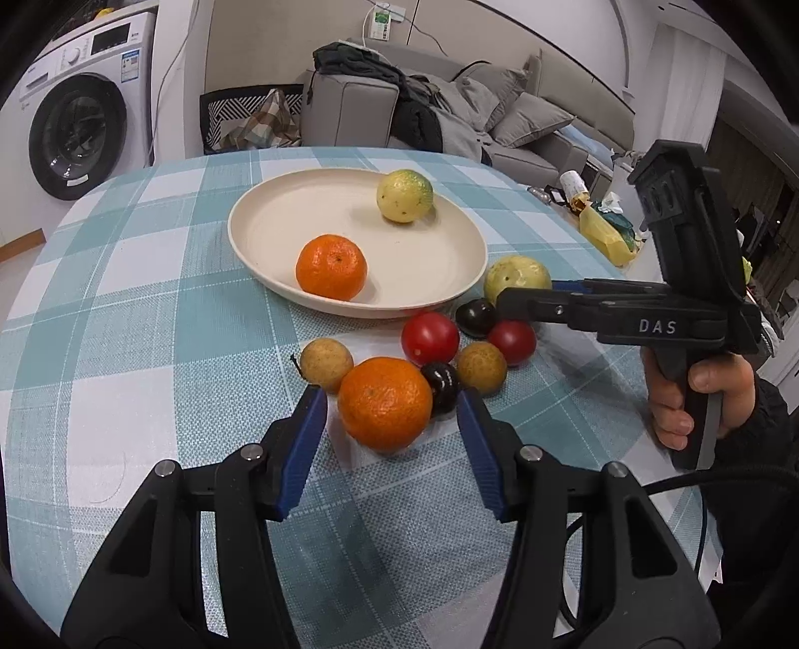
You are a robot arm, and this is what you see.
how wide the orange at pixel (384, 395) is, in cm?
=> My estimate is 3.9 cm.
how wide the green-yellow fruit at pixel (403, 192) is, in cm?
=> My estimate is 4.7 cm.
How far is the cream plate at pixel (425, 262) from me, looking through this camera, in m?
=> Roughly 0.235 m from the viewpoint.
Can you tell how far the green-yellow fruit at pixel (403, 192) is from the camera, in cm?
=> That's 23.5 cm.
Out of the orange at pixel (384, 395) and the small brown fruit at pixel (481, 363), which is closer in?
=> It's the orange.
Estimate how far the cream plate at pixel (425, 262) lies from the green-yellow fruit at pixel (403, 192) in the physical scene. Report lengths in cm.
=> Somewhere around 6.1 cm.
